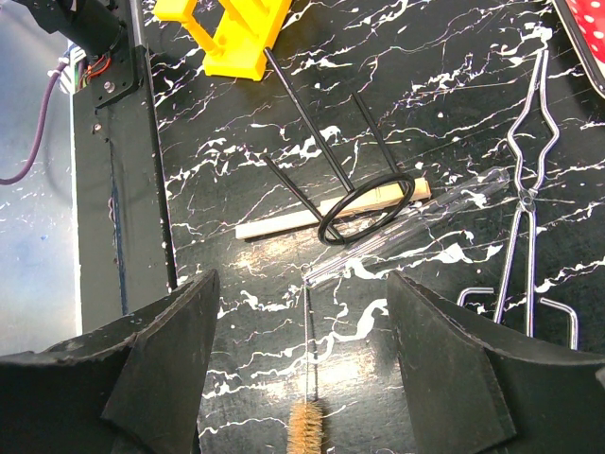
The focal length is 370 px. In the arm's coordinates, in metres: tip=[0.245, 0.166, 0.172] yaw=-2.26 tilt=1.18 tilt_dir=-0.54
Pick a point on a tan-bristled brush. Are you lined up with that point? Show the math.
Tan-bristled brush: at (305, 432)
Going straight down, the gripper lands at: (371, 309)
Error right in the picture ≈ -0.052 m
Error up in the picture ≈ -0.089 m
Picture right, in the arm's axes = (cos(yaw), sin(yaw)) = (cos(-2.26), sin(-2.26)) = (-0.636, -0.772)
Picture up, in the arm's axes = (-sin(yaw), cos(yaw)) = (0.772, -0.636)
Move = error right × picture right + error up × picture up = -0.052 × (-0.636, -0.772) + (-0.089) × (0.772, -0.636) = (-0.036, 0.097) m
New position = tip + move = (0.245, 0.166) + (-0.036, 0.097) = (0.209, 0.263) m
Length of the move = √((-0.036)² + 0.097²) = 0.103 m
Lined up (within 0.02 m)? 0.103 ≥ 0.02, so no
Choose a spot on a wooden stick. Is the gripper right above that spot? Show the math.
Wooden stick: at (385, 196)
Going straight down, the gripper lands at: (371, 309)
Error right in the picture ≈ 0.019 m
Error up in the picture ≈ 0.089 m
Picture right, in the arm's axes = (cos(yaw), sin(yaw)) = (cos(-2.26), sin(-2.26)) = (-0.636, -0.772)
Picture up, in the arm's axes = (-sin(yaw), cos(yaw)) = (0.772, -0.636)
Move = error right × picture right + error up × picture up = 0.019 × (-0.636, -0.772) + 0.089 × (0.772, -0.636) = (0.057, -0.071) m
New position = tip + move = (0.245, 0.166) + (0.057, -0.071) = (0.302, 0.095) m
Length of the move = √(0.057² + (-0.071)²) = 0.091 m
Lined up (within 0.02 m)? 0.091 ≥ 0.02, so no
